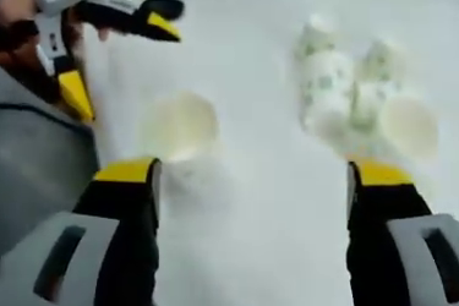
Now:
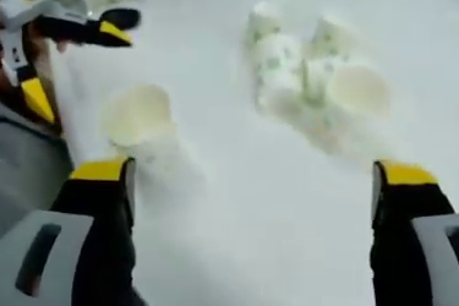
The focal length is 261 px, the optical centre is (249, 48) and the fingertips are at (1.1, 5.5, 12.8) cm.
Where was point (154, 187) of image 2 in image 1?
[187, 199]
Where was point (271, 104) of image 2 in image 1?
[317, 126]
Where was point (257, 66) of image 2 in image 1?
[307, 83]
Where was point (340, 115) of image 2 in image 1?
[388, 148]
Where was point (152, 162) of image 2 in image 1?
[190, 176]
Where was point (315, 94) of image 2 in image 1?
[363, 120]
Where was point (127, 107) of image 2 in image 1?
[172, 113]
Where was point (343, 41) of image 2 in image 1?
[396, 66]
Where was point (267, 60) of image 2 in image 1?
[318, 78]
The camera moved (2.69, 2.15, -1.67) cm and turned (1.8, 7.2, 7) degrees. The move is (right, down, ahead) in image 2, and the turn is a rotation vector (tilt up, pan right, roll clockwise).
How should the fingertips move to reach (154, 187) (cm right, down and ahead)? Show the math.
Same point in image 1: (187, 199)
Lens distortion: large, but it mostly cancels out here
Without the rotation = (187, 199) rotated by (-1.8, -7.2, -7) degrees = (170, 225)
Disparity in y = 225 − 187 = 38 px
Pixels from centre = 225 − 48 = 177 px
Depth = (focal length × move down − pixels from centre × move ahead) / disparity = (261 × 2.15 − 177 × (-1.67)) / 38 = (561.15 − (-295.59)) / 38 = 856.74 / 38 = 22.5 cm
Right of the camera ≈ -9.7 cm
Down from the camera ≈ 14.2 cm
Offset = (right, down, depth) − fingertips = (-9.7, 14.2, 22.5) − (1.1, 5.5, 12.8) = (-10.8, 8.7, 9.7) cm
Is that point where the fingertips would close? no
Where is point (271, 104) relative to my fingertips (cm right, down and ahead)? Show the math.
Same point in image 1: (317, 126)
Lens distortion: too large to triangulate
Depth ≈ 30.7 cm
Right of the camera ≈ 2.5 cm
Down from the camera ≈ 6.8 cm
Offset = (right, down, depth) − fingertips = (2.5, 6.8, 30.7) − (1.1, 5.5, 12.8) = (1.4, 1.3, 17.9) cm
Is that point where the fingertips would close? no
